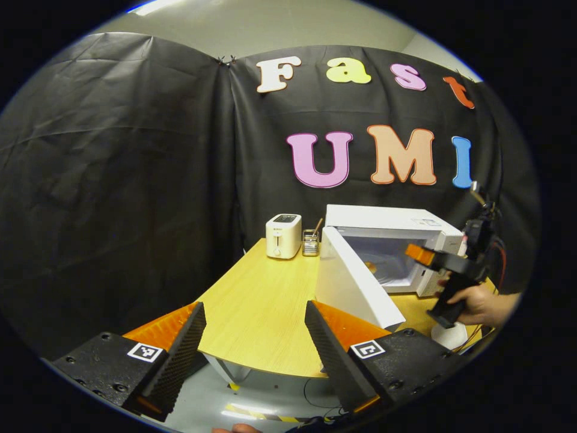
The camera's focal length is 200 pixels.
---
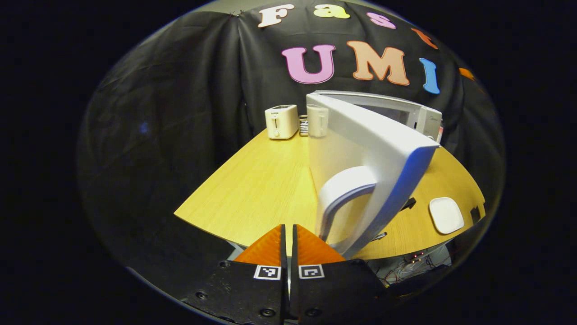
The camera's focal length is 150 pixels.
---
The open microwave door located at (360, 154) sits 9.9 centimetres from the camera.
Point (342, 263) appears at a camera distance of 6.5 centimetres.
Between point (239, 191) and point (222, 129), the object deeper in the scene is point (222, 129).
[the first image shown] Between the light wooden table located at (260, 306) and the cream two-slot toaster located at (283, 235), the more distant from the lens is the cream two-slot toaster.
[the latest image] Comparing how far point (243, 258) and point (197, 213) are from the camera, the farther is point (197, 213).
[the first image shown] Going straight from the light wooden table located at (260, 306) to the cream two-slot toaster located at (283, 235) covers 30.5 centimetres.
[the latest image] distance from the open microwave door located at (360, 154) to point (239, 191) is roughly 33.1 centimetres
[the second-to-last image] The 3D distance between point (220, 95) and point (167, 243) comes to 82.6 centimetres.
